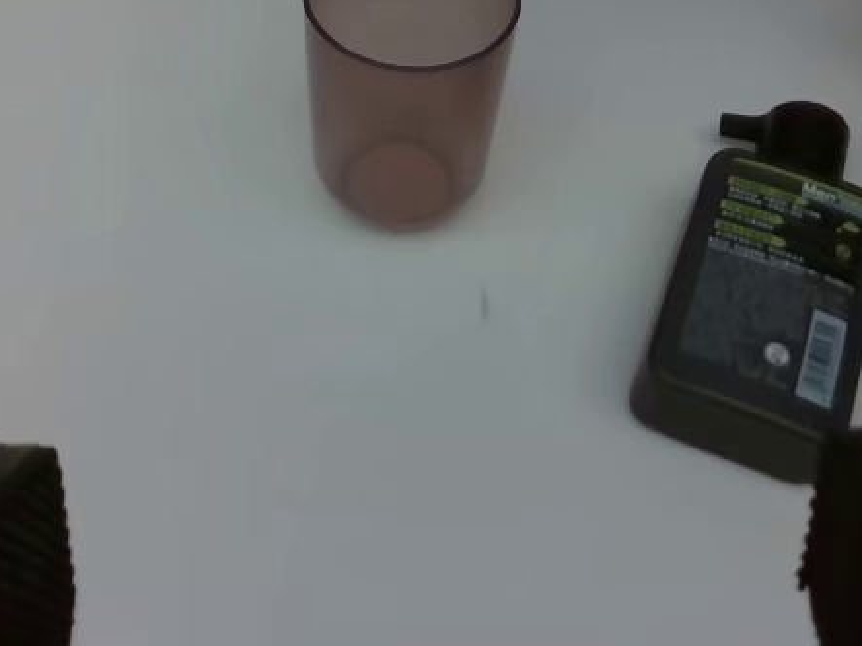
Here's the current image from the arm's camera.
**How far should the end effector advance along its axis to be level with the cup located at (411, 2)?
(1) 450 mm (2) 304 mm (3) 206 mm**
2

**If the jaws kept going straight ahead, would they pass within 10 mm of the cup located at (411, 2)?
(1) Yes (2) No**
2

